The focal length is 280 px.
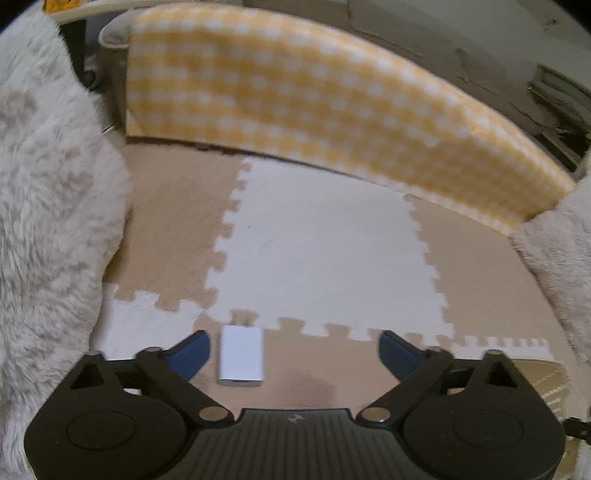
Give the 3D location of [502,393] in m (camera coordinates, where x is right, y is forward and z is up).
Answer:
(0.060, 0.056, -0.036)

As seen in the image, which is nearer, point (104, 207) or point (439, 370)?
point (439, 370)

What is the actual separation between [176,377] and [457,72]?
1767mm

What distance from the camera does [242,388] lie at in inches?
8.42

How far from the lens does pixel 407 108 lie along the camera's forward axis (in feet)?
1.075

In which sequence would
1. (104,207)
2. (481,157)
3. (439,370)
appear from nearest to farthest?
(439,370)
(104,207)
(481,157)

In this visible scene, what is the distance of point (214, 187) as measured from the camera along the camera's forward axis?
357 mm

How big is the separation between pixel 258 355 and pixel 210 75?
37.1 cm

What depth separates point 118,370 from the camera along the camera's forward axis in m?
0.079

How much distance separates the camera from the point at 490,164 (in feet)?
1.227

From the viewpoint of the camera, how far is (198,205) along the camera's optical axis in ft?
1.082

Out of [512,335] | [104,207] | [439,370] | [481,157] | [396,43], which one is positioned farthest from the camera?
[396,43]

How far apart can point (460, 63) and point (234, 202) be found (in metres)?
1.756

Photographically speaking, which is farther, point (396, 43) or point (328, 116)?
point (396, 43)

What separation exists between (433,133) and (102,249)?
1.487ft

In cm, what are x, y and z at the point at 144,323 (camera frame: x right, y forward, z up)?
(-13.7, 22.3, -5.0)

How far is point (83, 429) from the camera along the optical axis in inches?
1.67

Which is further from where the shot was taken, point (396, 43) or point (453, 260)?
point (396, 43)

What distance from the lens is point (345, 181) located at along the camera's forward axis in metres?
0.439

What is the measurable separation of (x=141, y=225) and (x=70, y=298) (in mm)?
164

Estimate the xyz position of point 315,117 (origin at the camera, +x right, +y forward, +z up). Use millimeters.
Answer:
(31, 366, 225)

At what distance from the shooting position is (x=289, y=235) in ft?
1.095

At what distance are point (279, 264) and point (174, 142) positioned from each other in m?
0.302
